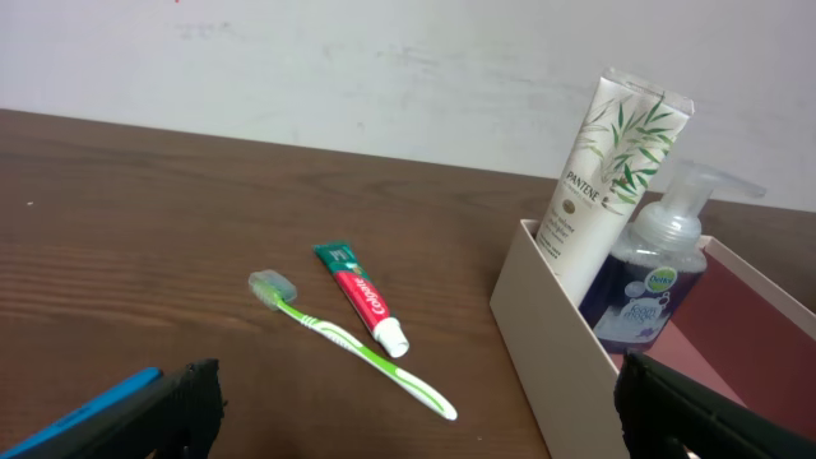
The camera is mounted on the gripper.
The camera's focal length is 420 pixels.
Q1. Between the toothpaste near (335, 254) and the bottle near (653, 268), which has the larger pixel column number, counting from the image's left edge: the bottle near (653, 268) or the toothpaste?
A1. The bottle.

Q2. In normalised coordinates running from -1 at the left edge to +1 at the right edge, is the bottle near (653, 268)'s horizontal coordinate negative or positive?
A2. Positive.

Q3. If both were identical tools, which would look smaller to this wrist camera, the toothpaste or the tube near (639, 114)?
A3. The toothpaste.

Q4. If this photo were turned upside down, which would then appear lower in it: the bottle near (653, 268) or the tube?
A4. The tube.

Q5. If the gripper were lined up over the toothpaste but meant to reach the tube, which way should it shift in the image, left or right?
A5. Right.

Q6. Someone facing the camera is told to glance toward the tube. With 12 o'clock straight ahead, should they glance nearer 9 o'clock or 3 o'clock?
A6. 9 o'clock.

